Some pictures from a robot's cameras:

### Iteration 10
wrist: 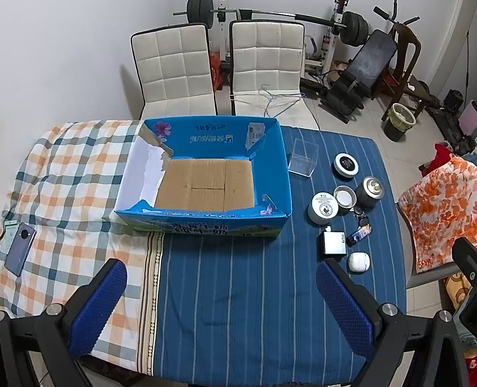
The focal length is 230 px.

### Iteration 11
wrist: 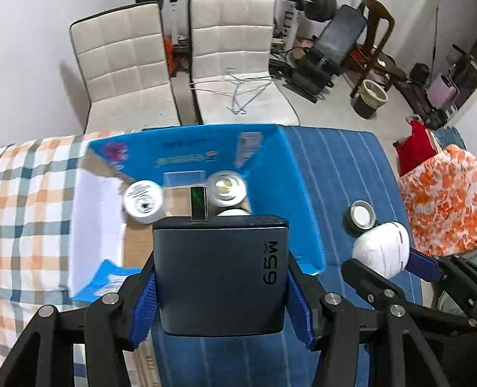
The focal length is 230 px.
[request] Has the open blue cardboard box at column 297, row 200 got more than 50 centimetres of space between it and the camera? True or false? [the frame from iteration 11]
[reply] False.
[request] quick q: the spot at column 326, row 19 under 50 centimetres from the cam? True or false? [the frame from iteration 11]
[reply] False.
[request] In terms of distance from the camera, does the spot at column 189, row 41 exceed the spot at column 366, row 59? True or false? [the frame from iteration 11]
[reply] False.
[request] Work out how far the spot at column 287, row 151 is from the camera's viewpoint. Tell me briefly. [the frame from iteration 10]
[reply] Its depth is about 59.8 centimetres.
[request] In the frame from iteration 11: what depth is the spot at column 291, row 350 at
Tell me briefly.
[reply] 31.4 centimetres from the camera.
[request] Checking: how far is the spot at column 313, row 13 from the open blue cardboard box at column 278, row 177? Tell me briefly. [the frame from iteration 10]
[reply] Looks like 204.1 centimetres.
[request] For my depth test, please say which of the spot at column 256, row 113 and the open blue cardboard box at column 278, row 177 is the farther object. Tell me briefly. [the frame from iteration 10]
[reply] It would be the spot at column 256, row 113.
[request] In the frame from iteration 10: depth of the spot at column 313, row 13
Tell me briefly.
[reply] Close to 155.9 centimetres.
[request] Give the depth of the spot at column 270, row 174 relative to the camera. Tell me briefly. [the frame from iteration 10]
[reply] Depth: 48.7 centimetres.
